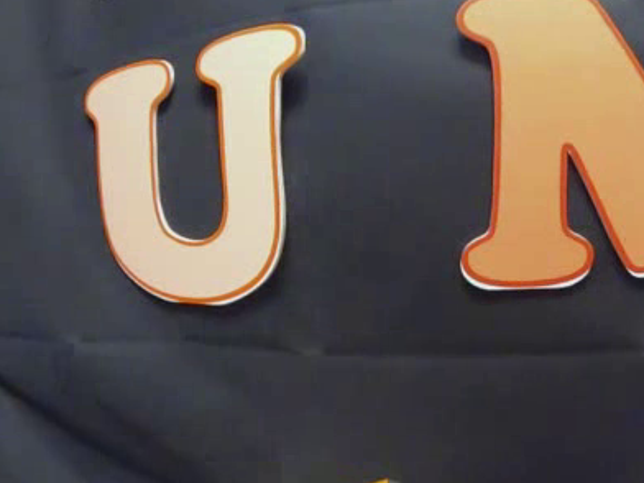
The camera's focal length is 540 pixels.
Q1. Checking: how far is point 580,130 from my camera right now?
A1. 0.445 metres

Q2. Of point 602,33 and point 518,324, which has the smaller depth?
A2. point 602,33

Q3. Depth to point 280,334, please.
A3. 0.604 metres

